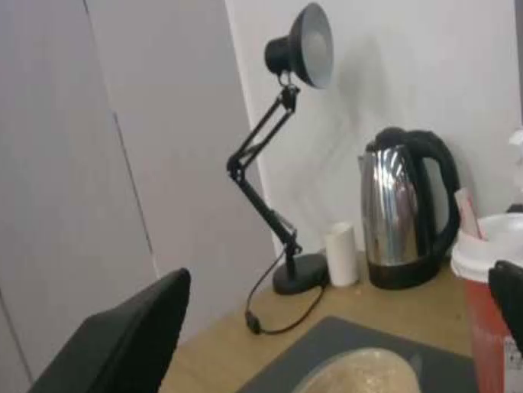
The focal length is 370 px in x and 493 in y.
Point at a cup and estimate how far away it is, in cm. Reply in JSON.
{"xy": [339, 238], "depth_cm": 80.3}
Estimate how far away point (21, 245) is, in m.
1.05
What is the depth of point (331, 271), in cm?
83.9
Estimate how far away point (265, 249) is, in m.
1.34
